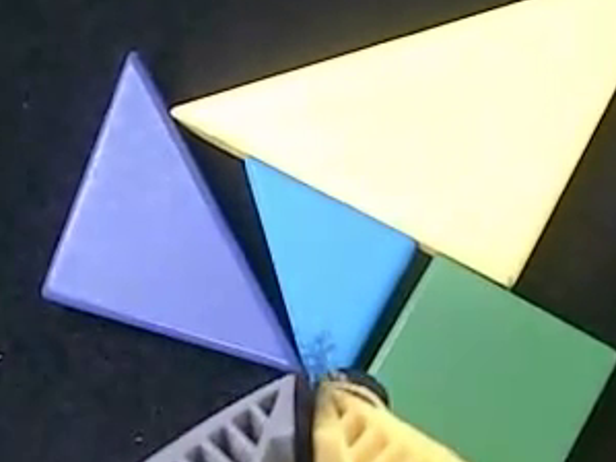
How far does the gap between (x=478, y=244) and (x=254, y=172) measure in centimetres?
4.1

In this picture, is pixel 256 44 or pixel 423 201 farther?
pixel 256 44

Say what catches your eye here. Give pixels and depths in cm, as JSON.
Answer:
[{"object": "blue triangle", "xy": [161, 236], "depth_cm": 16.4}, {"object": "green square", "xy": [499, 376], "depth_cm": 15.3}, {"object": "yellow triangle", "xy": [452, 133], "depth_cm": 16.4}]

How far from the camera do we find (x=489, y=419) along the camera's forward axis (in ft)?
0.50

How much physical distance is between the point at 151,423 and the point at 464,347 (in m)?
0.06

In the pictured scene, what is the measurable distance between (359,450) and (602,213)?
0.07 meters

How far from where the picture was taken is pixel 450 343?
154 millimetres

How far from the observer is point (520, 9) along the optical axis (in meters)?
0.17

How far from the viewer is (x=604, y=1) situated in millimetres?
167

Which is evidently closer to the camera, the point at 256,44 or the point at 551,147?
the point at 551,147

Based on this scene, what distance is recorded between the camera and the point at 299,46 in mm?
184

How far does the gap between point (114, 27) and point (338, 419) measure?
0.10 meters

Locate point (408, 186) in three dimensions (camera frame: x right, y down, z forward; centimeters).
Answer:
(1.8, -0.8, 16.3)

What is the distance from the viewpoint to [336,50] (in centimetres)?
18.2

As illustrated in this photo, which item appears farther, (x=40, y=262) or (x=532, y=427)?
(x=40, y=262)

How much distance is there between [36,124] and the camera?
18.7 centimetres

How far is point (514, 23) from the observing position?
6.59 inches

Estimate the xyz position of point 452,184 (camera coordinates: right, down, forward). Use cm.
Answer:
(2.5, -0.8, 16.2)
